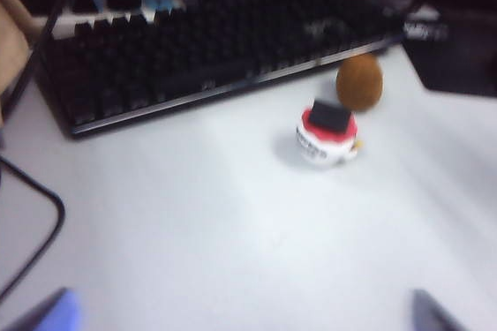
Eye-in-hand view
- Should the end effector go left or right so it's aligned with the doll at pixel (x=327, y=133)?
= right
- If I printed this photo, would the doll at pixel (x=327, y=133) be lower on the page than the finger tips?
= no
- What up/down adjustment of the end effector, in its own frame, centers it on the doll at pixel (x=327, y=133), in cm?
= down: 8.6
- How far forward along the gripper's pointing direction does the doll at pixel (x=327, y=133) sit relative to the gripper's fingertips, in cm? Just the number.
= 23.6
